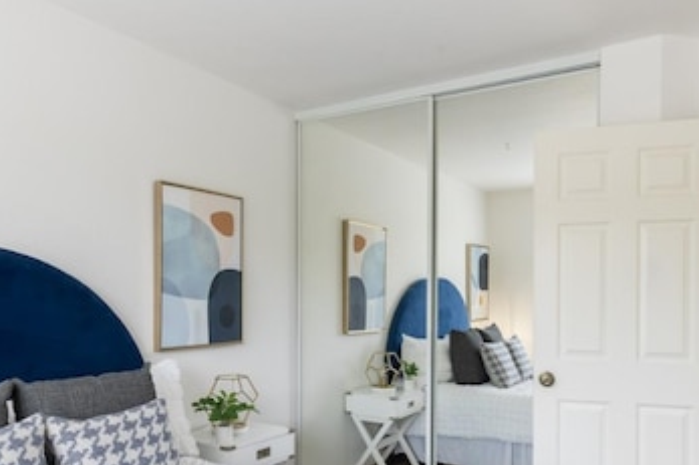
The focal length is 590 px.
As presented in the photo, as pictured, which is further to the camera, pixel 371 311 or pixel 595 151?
pixel 371 311

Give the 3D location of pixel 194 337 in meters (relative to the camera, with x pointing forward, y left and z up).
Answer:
(2.87, 0.75, -0.52)

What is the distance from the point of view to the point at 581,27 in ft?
8.33

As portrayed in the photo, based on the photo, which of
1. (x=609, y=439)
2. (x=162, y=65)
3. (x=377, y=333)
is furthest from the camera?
(x=377, y=333)

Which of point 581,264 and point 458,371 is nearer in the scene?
point 581,264

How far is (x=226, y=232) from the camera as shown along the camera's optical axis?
3.12 m

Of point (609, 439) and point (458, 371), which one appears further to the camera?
point (458, 371)

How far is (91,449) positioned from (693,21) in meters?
2.71

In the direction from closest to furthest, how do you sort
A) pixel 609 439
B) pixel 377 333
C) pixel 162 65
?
1. pixel 609 439
2. pixel 162 65
3. pixel 377 333

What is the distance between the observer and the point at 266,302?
338 centimetres

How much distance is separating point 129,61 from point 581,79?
204 centimetres

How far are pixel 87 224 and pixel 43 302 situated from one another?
0.42 meters

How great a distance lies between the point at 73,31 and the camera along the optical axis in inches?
98.3

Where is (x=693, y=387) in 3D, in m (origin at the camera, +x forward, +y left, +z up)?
(2.33, -1.41, -0.64)

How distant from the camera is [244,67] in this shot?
305 centimetres

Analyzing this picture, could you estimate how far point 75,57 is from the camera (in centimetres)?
249

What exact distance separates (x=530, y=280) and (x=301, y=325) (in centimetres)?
140

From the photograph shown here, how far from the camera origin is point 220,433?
8.48 feet

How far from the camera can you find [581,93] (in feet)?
9.42

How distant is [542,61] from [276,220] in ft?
5.41

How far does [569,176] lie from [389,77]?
1078 millimetres

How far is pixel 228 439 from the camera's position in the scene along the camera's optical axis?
2.58 meters

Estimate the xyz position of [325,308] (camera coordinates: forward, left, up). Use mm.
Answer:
(3577, 144, -475)
